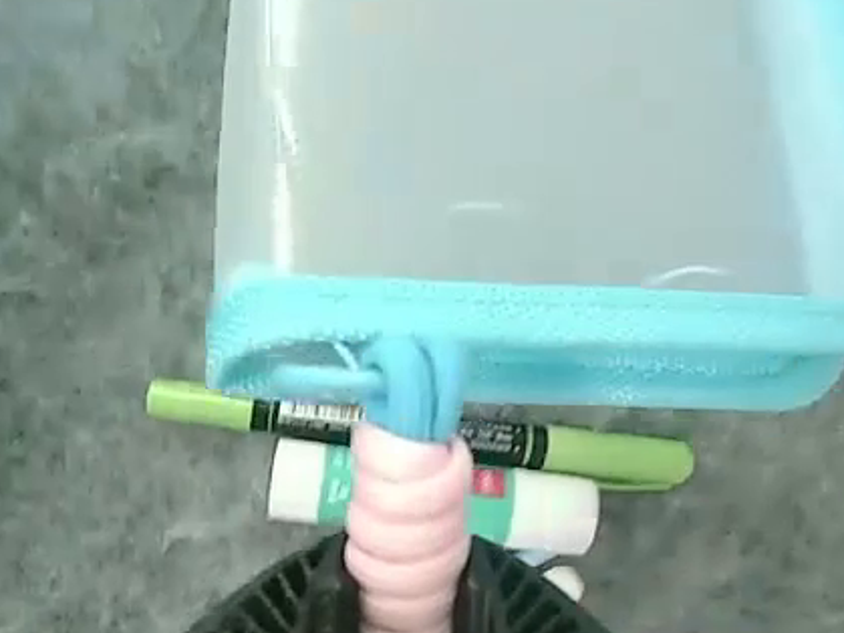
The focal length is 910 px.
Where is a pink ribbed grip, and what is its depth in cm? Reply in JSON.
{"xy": [409, 541], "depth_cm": 12.2}
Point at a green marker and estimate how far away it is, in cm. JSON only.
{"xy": [629, 462], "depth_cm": 24.6}
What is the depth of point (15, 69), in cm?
23.0
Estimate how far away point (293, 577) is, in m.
0.125
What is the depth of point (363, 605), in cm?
12.6
